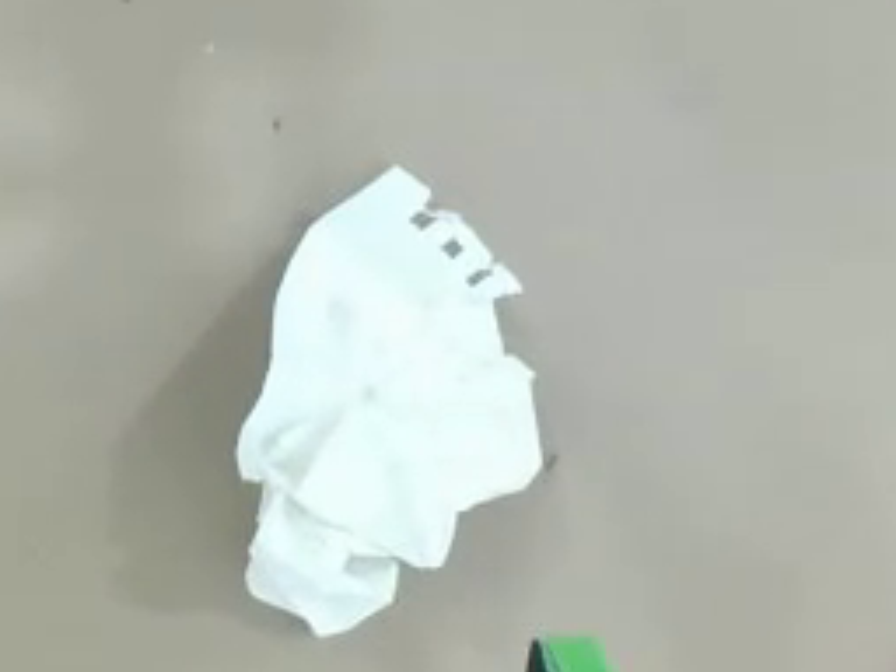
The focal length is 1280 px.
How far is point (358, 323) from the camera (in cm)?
23.4
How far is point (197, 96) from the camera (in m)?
0.234
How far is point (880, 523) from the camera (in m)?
0.267
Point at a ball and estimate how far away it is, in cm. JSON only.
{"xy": [383, 421], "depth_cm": 22.8}
